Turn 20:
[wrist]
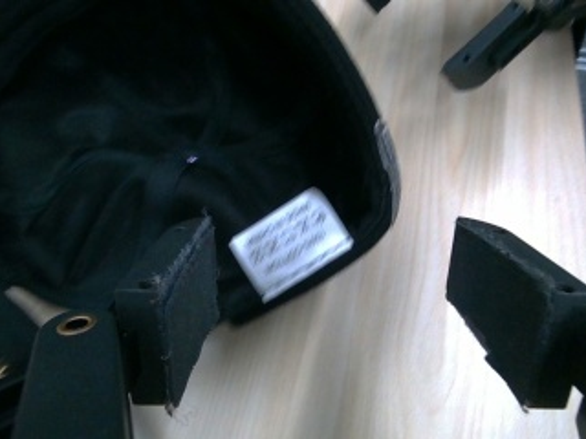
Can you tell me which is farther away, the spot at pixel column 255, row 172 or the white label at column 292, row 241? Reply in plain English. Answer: Between the spot at pixel column 255, row 172 and the white label at column 292, row 241, the greater distance from the camera belongs to the spot at pixel column 255, row 172.
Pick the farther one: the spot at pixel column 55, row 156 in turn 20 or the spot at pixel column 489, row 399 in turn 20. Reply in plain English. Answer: Comparing how far the spot at pixel column 55, row 156 in turn 20 and the spot at pixel column 489, row 399 in turn 20 are from the camera, the farther is the spot at pixel column 55, row 156 in turn 20.
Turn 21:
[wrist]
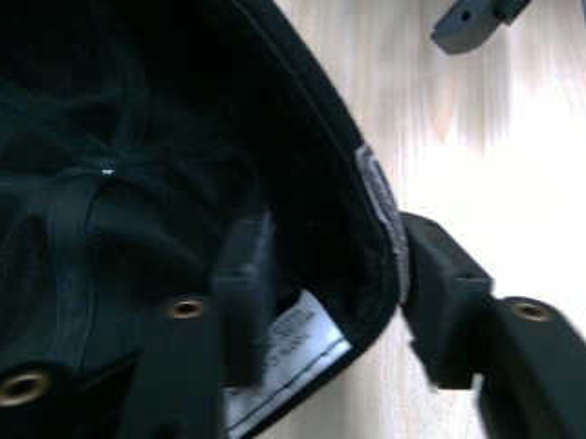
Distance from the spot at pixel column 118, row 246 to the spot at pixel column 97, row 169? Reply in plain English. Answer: The straight-line distance between the spot at pixel column 97, row 169 and the spot at pixel column 118, row 246 is 3.5 centimeters.
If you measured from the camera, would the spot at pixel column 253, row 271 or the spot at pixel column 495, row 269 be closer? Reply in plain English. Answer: The nearer to the camera, of the spot at pixel column 253, row 271 and the spot at pixel column 495, row 269, is the spot at pixel column 253, row 271.
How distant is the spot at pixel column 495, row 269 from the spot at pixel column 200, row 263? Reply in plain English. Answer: From the spot at pixel column 200, row 263 to the spot at pixel column 495, row 269 it is 10.9 centimeters.
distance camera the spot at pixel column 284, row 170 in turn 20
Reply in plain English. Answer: Judging by eye, the spot at pixel column 284, row 170 in turn 20 is 19.8 centimeters from the camera.
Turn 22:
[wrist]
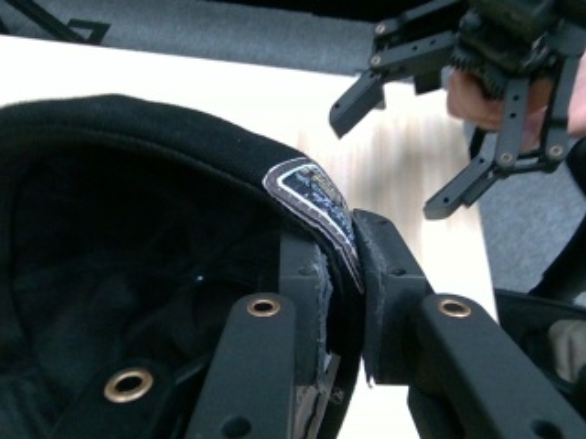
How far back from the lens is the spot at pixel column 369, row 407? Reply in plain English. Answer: From the viewpoint of this photo, the spot at pixel column 369, row 407 is 23.5 centimeters away.
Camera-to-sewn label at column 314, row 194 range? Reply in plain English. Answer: In camera coordinates, the sewn label at column 314, row 194 has a depth of 9.0 centimeters.
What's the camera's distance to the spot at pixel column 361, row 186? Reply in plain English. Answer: The distance between the lens and the spot at pixel column 361, row 186 is 31.9 centimeters.
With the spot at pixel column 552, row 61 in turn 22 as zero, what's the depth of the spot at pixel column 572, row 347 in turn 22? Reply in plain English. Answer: The depth offset of the spot at pixel column 572, row 347 in turn 22 relative to the spot at pixel column 552, row 61 in turn 22 is 18.5 centimeters.
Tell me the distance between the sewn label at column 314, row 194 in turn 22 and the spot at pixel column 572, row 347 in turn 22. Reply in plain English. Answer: A straight line from the sewn label at column 314, row 194 in turn 22 to the spot at pixel column 572, row 347 in turn 22 would be 42.4 centimeters long.
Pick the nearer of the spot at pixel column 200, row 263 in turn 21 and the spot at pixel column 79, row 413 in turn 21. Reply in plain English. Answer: Of the spot at pixel column 200, row 263 in turn 21 and the spot at pixel column 79, row 413 in turn 21, the camera is closer to the spot at pixel column 79, row 413 in turn 21.
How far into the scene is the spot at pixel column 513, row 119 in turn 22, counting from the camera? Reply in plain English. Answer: Along the camera's viewing axis, the spot at pixel column 513, row 119 in turn 22 is 20.2 centimeters out.
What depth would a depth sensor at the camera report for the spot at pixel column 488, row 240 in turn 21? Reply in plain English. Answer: The spot at pixel column 488, row 240 in turn 21 sits 15.1 centimeters from the camera.
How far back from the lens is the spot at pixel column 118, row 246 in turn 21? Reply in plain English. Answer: The range from the camera to the spot at pixel column 118, row 246 in turn 21 is 13.2 centimeters.
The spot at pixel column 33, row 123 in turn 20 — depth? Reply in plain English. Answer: Relative to the camera, the spot at pixel column 33, row 123 in turn 20 sits at a depth of 20.1 centimeters.
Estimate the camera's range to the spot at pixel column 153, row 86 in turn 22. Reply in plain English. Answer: From where the picture was taken, the spot at pixel column 153, row 86 in turn 22 is about 35.9 centimeters away.
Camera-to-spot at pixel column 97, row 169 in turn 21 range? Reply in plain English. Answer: The z-distance from the camera to the spot at pixel column 97, row 169 in turn 21 is 14.7 centimeters.
